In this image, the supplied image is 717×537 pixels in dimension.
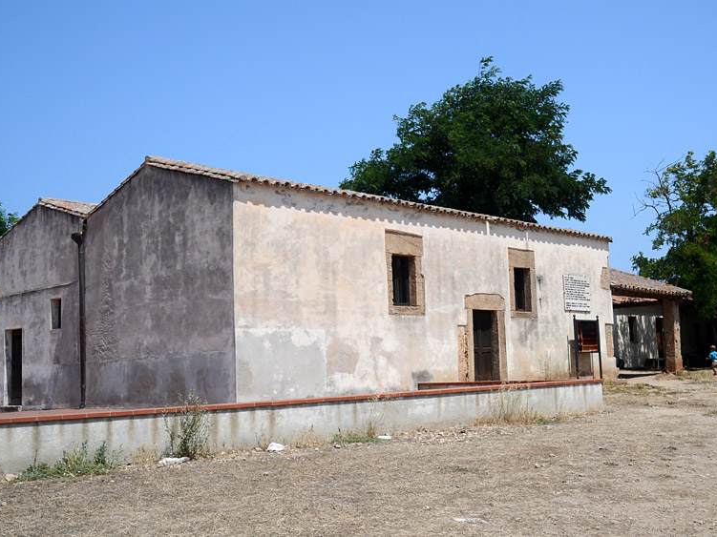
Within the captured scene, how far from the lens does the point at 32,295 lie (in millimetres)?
18441

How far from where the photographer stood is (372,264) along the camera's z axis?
15085mm

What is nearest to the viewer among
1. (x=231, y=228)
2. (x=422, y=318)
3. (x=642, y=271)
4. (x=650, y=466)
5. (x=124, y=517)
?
(x=124, y=517)

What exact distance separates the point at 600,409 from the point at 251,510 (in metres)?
9.65

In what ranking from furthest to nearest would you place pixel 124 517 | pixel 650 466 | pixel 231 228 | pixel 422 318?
pixel 422 318
pixel 231 228
pixel 650 466
pixel 124 517

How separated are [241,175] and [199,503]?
24.9 feet

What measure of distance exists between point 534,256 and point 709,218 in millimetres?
12740

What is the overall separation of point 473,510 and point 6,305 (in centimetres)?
1659

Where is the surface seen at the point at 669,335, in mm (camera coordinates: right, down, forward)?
(10023, 2152, 24487)

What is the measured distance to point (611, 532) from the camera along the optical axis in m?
5.34

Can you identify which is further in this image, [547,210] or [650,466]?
[547,210]

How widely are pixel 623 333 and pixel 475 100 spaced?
11535 millimetres

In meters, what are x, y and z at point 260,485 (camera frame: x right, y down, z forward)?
(-0.95, 2.10, 7.39)

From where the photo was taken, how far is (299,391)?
1337 centimetres

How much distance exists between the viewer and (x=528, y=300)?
18576 millimetres

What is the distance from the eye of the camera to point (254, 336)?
1288cm

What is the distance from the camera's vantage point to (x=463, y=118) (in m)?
31.2

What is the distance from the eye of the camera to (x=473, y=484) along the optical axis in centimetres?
721

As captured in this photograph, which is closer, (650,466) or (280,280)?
(650,466)

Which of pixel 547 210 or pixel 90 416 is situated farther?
pixel 547 210

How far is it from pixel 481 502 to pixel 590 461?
8.53ft

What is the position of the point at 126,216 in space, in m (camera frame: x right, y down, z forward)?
(-4.77, -1.06, 15.68)

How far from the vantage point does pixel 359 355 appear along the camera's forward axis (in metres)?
14.5
